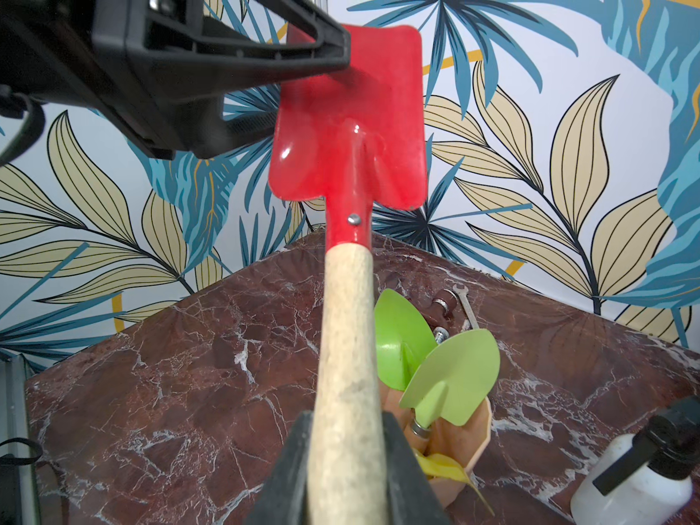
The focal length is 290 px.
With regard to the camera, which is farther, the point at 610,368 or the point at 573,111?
the point at 573,111

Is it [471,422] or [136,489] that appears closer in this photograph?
[471,422]

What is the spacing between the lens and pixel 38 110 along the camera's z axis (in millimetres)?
134

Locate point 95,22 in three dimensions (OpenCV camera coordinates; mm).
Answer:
(-80, -71, 90)

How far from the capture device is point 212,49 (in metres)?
0.10

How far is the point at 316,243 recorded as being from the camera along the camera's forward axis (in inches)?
30.23

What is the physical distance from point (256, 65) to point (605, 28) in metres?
0.55

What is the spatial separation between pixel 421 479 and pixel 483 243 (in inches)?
25.38

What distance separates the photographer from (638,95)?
41.7 centimetres

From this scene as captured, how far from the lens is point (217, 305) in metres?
0.58

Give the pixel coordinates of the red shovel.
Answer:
[345, 272]

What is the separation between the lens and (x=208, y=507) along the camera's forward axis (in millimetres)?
314

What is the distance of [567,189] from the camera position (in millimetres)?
511

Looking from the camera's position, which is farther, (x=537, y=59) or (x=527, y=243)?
(x=527, y=243)

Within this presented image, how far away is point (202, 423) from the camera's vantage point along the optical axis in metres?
0.39

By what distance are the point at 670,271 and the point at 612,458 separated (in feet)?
1.22

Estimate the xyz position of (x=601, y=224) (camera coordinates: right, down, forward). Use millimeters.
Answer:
(417, -60, 498)

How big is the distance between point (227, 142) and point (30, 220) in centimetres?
52.4
